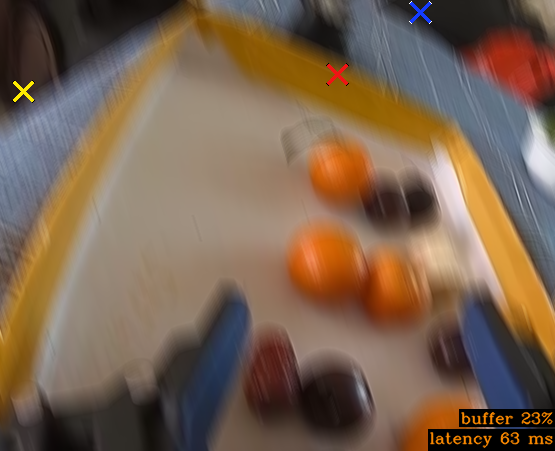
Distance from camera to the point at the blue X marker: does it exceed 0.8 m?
Yes.
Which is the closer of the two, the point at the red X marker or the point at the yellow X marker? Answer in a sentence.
Comparing the point at the red X marker with the point at the yellow X marker, the nearer to the camera is the point at the red X marker.
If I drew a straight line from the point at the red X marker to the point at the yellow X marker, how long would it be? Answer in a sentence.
Between the point at the red X marker and the point at the yellow X marker, the distance is 1.281 m.
